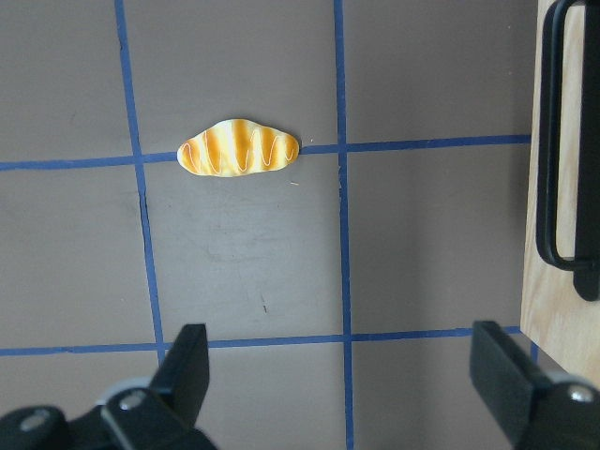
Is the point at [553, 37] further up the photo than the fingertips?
Yes.
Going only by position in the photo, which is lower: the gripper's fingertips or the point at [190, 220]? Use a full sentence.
The gripper's fingertips are lower in the photo.
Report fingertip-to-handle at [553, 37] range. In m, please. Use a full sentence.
From the end effector fingertips to the handle at [553, 37] it is 0.242 m.
